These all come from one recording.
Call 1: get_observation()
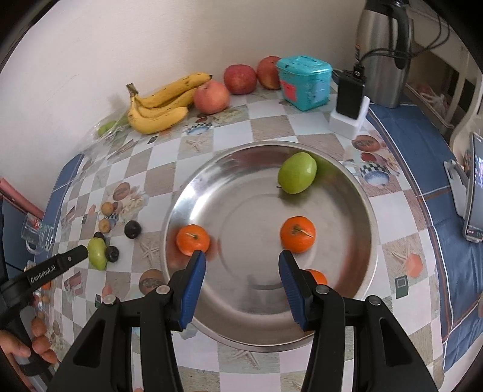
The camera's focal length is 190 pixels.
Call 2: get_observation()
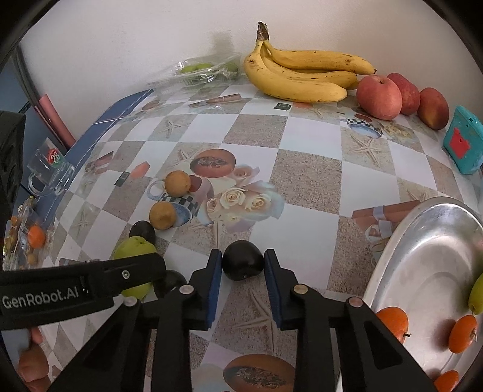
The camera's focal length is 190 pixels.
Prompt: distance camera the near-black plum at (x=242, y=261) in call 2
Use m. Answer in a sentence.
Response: The depth of the near-black plum at (x=242, y=261) in call 2 is 0.111 m.

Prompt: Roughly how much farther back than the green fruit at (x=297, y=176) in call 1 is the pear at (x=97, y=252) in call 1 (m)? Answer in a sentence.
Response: The additional distance from the camera to the pear at (x=97, y=252) in call 1, beyond the green fruit at (x=297, y=176) in call 1, is 0.029 m.

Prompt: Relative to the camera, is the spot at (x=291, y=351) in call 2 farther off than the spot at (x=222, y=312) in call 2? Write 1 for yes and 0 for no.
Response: 0

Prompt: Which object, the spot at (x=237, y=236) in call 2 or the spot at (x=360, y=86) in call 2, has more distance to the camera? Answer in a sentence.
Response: Looking at the spot at (x=237, y=236) in call 2 and the spot at (x=360, y=86) in call 2, the one further back is the spot at (x=360, y=86) in call 2.

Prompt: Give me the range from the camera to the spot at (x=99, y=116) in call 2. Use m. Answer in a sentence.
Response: Measured from the camera, the spot at (x=99, y=116) in call 2 is 0.457 m away.

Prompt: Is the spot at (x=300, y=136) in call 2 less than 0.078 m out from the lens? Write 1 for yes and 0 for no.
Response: 0

